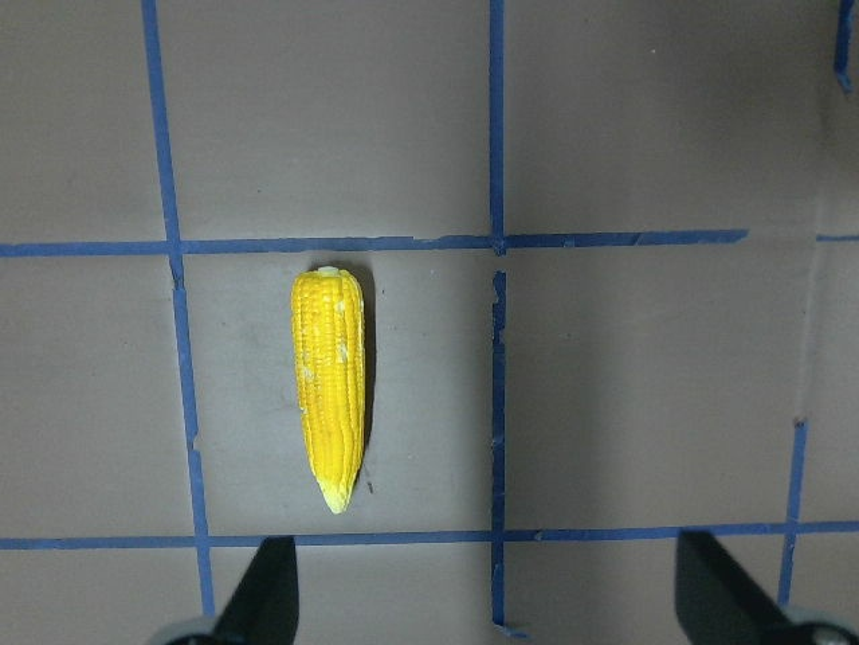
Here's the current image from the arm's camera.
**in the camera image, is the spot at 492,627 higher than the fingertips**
No.

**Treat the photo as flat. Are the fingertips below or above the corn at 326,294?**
The fingertips appear below the corn at 326,294 in the photo.

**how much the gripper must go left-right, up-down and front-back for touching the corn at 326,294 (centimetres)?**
Go 9 centimeters left, 5 centimeters up and 26 centimeters forward.

